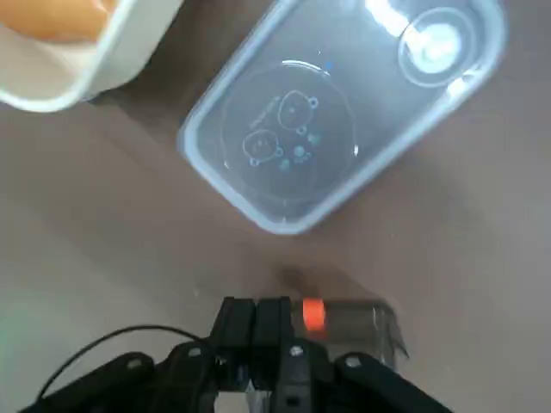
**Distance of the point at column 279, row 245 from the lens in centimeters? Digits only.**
25.8

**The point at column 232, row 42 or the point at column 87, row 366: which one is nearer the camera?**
point at column 232, row 42

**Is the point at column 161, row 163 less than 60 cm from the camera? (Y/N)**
Y

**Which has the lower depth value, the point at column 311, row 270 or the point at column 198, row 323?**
point at column 311, row 270

